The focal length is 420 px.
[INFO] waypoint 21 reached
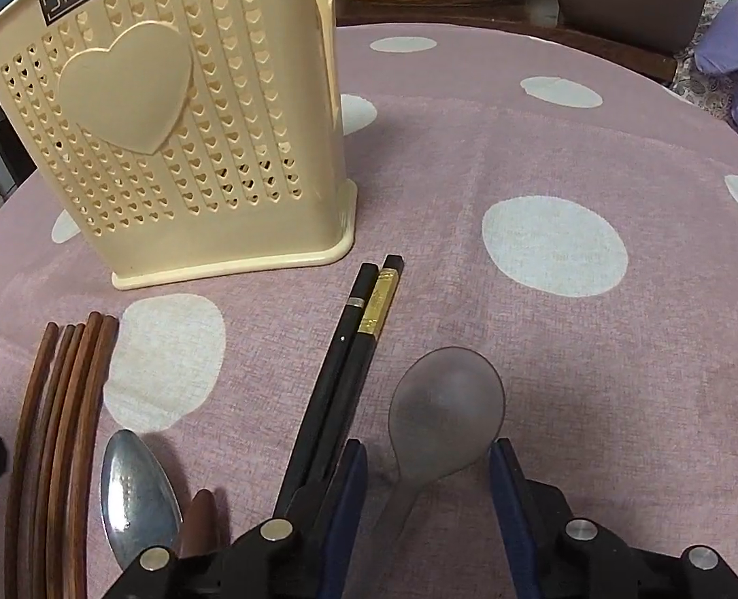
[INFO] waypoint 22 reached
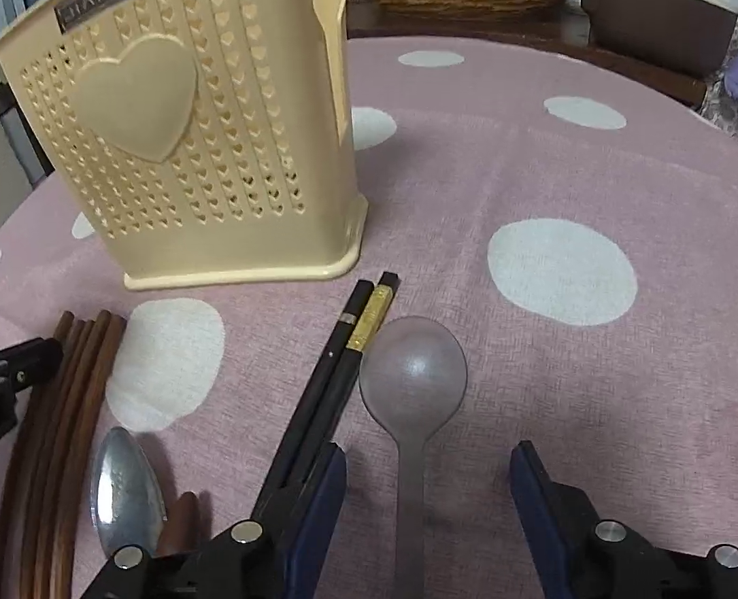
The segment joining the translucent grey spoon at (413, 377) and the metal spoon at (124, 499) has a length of 11 centimetres.
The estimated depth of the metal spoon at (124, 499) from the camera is 11 centimetres.
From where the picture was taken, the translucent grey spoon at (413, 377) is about 13 centimetres away.
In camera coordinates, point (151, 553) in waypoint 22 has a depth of 10 centimetres.
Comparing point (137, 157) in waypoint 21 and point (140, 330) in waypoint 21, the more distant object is point (140, 330) in waypoint 21.
